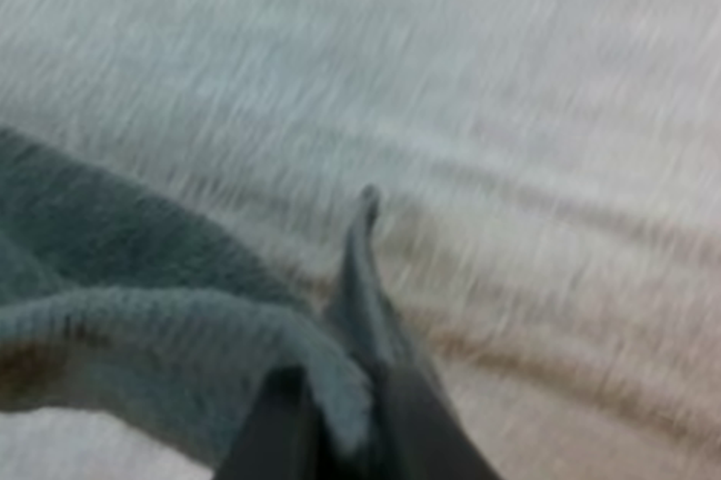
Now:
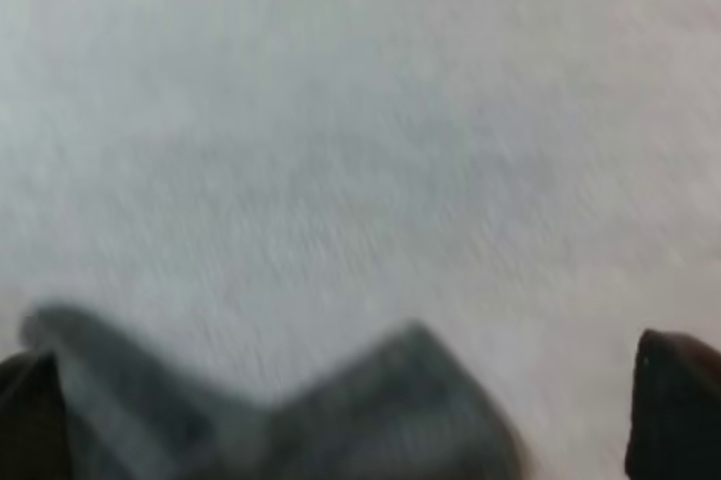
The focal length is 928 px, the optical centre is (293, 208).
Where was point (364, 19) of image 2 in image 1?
out of view
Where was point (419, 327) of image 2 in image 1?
out of view
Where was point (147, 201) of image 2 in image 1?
out of view
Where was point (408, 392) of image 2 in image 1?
out of view
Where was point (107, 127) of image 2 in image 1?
out of view
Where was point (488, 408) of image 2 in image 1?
out of view
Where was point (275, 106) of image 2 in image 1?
out of view
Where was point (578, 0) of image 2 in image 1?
out of view
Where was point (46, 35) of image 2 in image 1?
out of view
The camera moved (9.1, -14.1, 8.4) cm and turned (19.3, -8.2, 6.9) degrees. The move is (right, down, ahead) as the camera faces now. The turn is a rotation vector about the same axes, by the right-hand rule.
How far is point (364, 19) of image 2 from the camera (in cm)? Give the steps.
Match in image 1: out of view, so can't triangulate
Estimated depth: about 48.9 cm
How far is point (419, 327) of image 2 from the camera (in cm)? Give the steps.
Match in image 1: out of view, so can't triangulate
Estimated depth: about 40.1 cm
